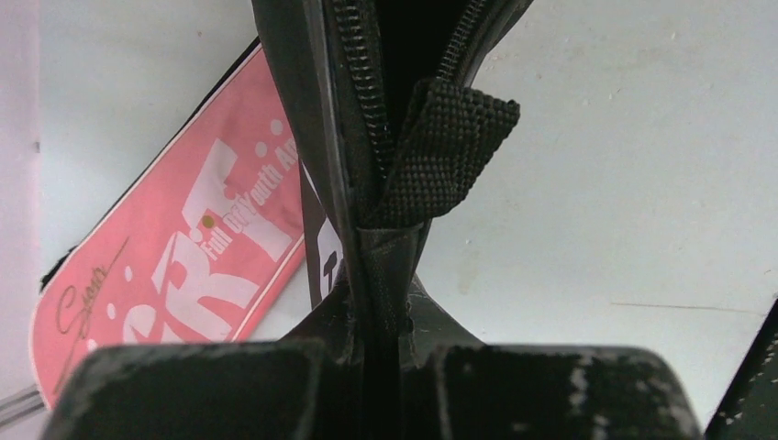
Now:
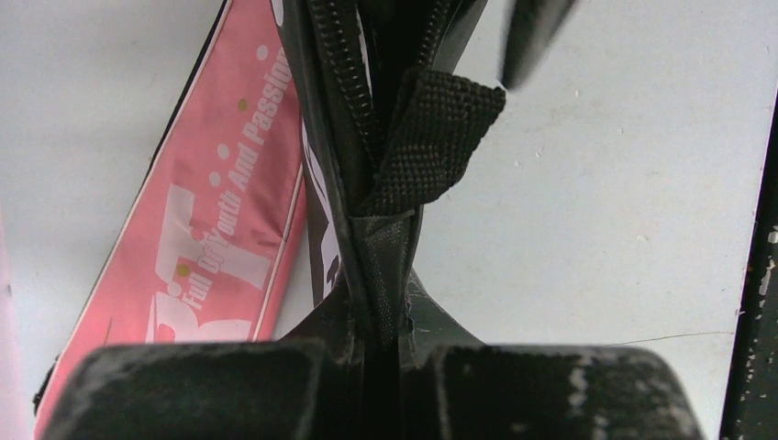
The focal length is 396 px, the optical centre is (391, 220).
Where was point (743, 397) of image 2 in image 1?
[753, 378]
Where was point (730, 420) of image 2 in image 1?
[733, 397]
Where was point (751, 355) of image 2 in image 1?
[775, 340]
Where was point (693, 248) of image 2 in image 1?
[748, 224]
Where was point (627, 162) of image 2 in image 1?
[705, 122]
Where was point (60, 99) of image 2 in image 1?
out of view
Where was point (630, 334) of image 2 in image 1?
[656, 298]
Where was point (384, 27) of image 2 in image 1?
moved
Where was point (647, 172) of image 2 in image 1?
[723, 136]
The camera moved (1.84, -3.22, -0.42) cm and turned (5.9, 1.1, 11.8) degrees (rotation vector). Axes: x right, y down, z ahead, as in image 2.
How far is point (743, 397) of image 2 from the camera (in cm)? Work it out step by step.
In image 1: (753, 378)
Lens distortion: small
With the camera's turn undone = (753, 378) rotated by (-5.9, -1.1, -11.8) degrees = (782, 344)
Parallax in y = 344 - 397 = -53 px
Pixels from centre = 344 - 220 = 124 px
Depth = (focal length × move down - pixels from centre × move ahead) / parallax = (396 × (-3.22) - 124 × (-0.42)) / (-53) = (-1275.12 - (-52.08)) / (-53) = -1223.04 / (-53) = 23.1 cm
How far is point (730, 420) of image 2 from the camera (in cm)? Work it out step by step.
In image 1: (733, 397)
Lens distortion: small
With the camera's turn undone = (733, 397) rotated by (-5.9, -1.1, -11.8) degrees = (768, 368)
Parallax in y = 368 - 420 = -52 px
Pixels from centre = 368 - 220 = 148 px
Depth = (focal length × move down - pixels from centre × move ahead) / parallax = (396 × (-3.22) - 148 × (-0.42)) / (-52) = (-1275.12 - (-62.16)) / (-52) = -1212.96 / (-52) = 23.3 cm
